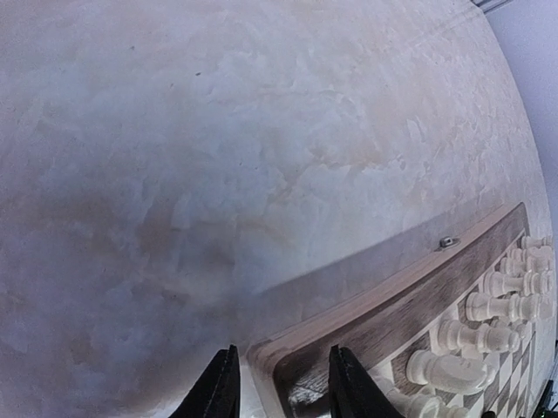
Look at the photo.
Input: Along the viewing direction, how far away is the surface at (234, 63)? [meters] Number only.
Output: 0.127
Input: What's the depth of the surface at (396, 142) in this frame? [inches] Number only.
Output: 6.9
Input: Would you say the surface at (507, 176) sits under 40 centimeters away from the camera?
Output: yes
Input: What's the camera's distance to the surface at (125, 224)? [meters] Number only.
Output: 0.098
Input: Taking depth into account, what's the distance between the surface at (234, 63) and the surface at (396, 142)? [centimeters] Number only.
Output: 10.5
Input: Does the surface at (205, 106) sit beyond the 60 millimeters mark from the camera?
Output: yes
